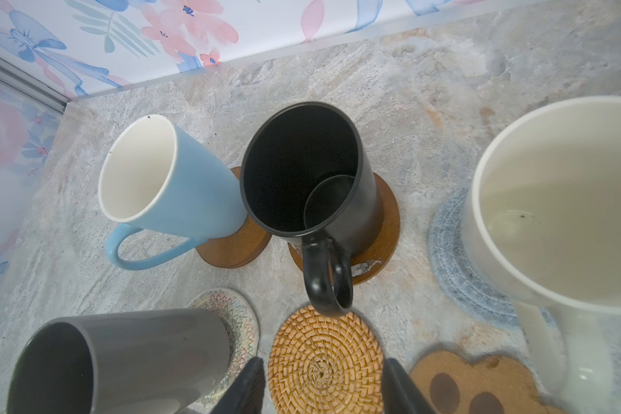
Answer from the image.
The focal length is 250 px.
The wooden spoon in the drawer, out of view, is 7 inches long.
Q: Is 70 millimeters more than the distance from the fingertips to the grey-blue woven coaster at (449, 254)? Return a boolean.
A: false
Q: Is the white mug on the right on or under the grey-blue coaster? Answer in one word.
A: On
Q: What is the forward (approach-axis) distance from the jaw tips to the plain brown disc at (235, 248)? I need it in mm. No need to be exact.
A: approximately 173 millimeters
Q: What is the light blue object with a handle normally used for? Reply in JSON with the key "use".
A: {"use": "holding drinks"}
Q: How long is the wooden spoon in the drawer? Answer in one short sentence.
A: The wooden spoon is 7 inches long.
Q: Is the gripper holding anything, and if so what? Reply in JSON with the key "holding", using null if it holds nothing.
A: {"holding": null}
Q: How much should the hand move up or down, in its own frame, to line up with the grey mug at (116, 373)? I need it in mm. No need to be exact.
A: down 50 millimeters
Q: How far forward must the end effector still travel before its fingertips draw even with the spot at (239, 326)? I need it in mm. No need to be exact.
A: approximately 124 millimeters
